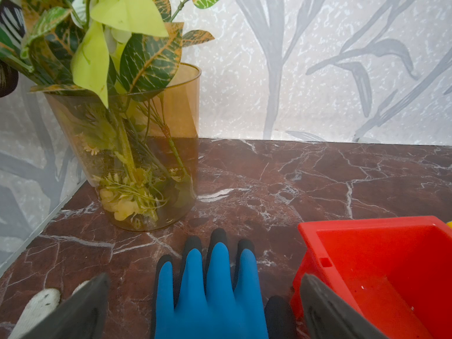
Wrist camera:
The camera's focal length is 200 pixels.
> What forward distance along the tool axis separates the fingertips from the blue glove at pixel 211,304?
Still 4.1 cm.
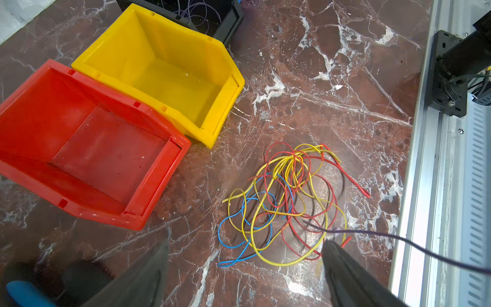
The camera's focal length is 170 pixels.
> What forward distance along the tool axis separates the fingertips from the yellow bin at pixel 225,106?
Still 19.5 cm.
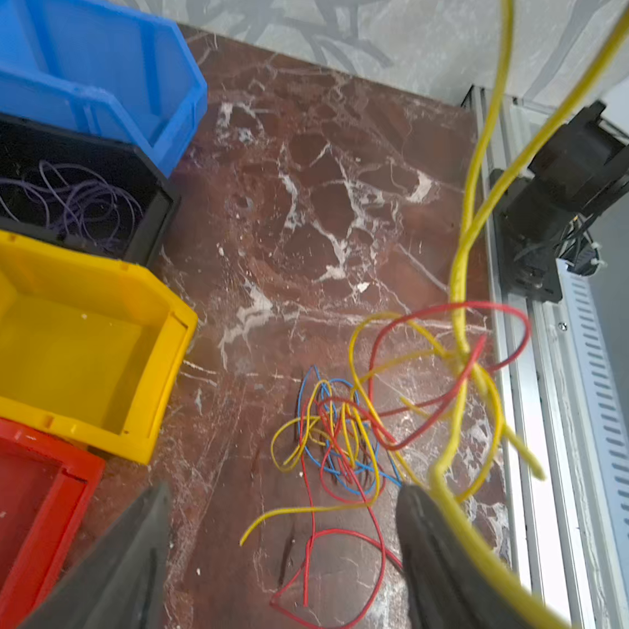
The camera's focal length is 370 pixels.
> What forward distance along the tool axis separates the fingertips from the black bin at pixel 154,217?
Still 30.2 cm.
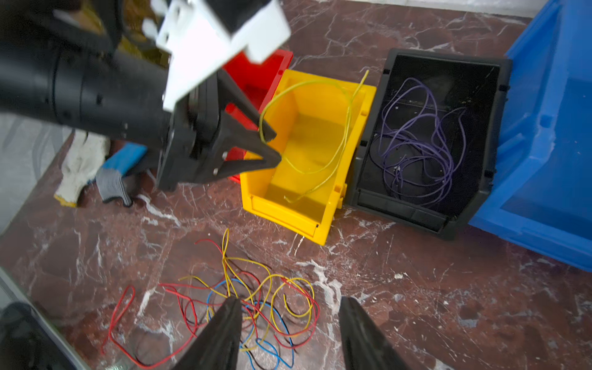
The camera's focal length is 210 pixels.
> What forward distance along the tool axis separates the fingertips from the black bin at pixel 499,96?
Still 16.4 cm.
